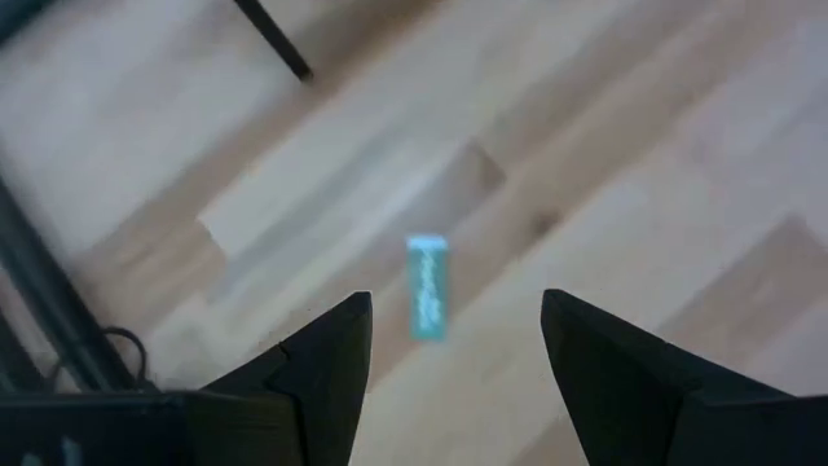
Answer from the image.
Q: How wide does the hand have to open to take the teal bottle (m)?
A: about 0.024 m
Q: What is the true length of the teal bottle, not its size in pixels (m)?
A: about 0.068 m
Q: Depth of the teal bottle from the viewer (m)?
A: about 0.274 m
